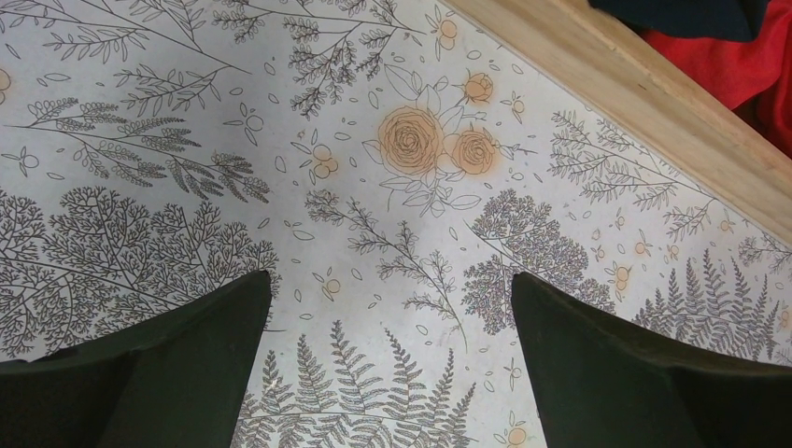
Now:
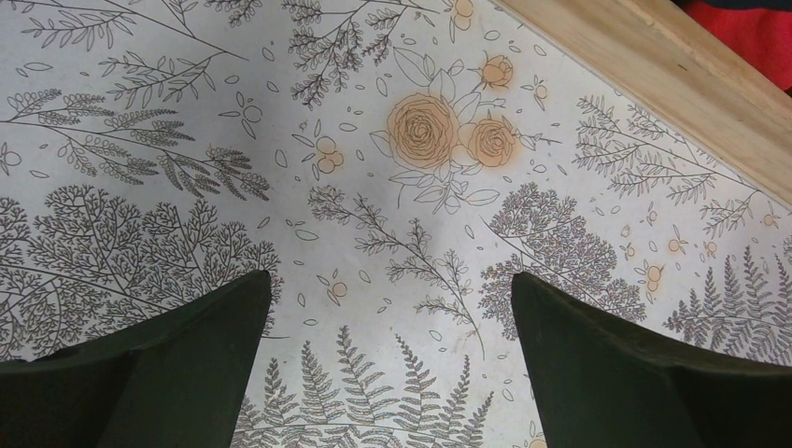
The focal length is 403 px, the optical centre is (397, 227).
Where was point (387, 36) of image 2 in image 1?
[378, 54]
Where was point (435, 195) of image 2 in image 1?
[422, 199]
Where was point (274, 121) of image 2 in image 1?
[274, 130]
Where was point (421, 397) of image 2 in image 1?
[409, 387]
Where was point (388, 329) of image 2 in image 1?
[378, 323]
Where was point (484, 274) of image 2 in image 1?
[467, 273]
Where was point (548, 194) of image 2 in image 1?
[525, 200]
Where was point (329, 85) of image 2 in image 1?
[325, 97]
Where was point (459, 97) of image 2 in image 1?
[443, 110]
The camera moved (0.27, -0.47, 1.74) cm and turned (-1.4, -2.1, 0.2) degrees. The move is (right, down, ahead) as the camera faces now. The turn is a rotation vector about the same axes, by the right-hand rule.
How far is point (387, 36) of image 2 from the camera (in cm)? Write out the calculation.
In image 1: (378, 54)
Lens distortion: small
With the camera's turn undone = (378, 54) rotated by (1.4, 2.1, -0.2) degrees = (392, 42)
Parallax in y = 42 - 36 = 6 px, too small to triangulate
Depth ≈ 20.4 cm
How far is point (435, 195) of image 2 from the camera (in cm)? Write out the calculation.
In image 1: (422, 199)
Lens distortion: small
With the camera's turn undone = (422, 199) rotated by (1.4, 2.1, -0.2) degrees = (437, 189)
Parallax in y = 189 - 195 = -6 px, too small to triangulate
Depth ≈ 21.4 cm
